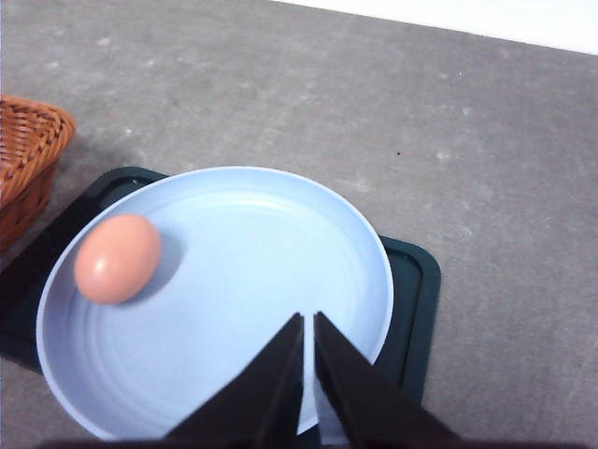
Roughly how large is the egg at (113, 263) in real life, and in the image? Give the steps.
True size ≈ 5.6 cm
Edge pixels: (87, 297), (147, 220)
Size in the image = sqrt((147 - 87)^2 + (297 - 220)^2) = 98 px
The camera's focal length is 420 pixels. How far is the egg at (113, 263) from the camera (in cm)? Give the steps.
Depth = focal length * true size / size in the image = 420 * 5.6 / 98 = 24.0 cm
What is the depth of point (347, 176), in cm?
36.2
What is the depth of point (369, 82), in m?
0.469
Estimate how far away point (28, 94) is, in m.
0.422
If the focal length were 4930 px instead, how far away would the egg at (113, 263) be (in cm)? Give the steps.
Depth = focal length * true size / size in the image = 4930 * 5.6 / 98 = 281.7 cm
